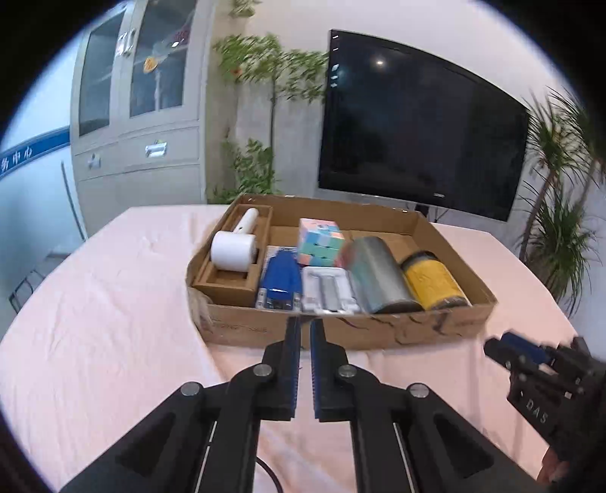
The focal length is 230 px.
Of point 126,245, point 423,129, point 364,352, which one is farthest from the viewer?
point 423,129

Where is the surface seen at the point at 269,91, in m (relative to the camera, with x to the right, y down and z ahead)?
(-0.176, -0.814, 0.899)

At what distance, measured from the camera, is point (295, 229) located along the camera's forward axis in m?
0.55

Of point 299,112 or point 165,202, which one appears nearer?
point 165,202

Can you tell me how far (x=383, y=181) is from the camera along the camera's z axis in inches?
34.73

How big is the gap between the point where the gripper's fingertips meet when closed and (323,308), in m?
0.14

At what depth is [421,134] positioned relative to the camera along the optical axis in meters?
0.76

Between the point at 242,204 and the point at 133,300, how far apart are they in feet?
1.03

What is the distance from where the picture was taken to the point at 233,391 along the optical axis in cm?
6.5

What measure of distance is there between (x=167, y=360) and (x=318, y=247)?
0.888 feet

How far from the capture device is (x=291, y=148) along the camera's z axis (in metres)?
1.06

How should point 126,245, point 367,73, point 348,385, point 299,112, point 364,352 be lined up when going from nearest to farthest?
1. point 348,385
2. point 364,352
3. point 126,245
4. point 367,73
5. point 299,112

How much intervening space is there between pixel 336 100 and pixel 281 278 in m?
0.78

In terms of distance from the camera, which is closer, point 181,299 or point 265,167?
point 181,299

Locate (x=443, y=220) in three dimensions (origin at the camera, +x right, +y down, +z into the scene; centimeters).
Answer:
(76.7, -22.3, 111.3)

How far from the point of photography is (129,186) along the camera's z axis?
75.4 cm

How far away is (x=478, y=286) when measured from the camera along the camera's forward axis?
0.32m

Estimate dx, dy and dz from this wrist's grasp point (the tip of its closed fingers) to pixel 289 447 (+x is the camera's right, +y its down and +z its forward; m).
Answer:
(-0.015, 0.152, 0.046)

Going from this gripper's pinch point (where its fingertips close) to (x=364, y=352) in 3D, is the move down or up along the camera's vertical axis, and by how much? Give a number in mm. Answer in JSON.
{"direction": "down", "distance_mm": 85}

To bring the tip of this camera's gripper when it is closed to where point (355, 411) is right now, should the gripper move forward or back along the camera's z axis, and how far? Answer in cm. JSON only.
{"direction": "back", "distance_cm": 6.9}

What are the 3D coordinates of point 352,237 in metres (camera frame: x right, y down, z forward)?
(0.108, -0.052, 0.532)

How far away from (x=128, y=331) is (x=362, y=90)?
3.221 ft

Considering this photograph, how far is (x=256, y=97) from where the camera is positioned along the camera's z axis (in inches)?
36.13

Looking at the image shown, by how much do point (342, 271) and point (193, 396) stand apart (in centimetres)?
29.8

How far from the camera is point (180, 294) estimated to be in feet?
1.11

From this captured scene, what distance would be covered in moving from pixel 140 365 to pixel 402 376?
339mm
